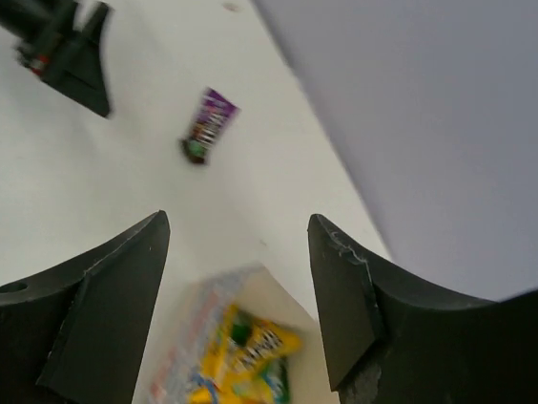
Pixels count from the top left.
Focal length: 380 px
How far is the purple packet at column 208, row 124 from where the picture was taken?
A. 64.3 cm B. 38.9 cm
A. 64.3 cm

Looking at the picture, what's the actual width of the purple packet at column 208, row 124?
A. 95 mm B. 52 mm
B. 52 mm

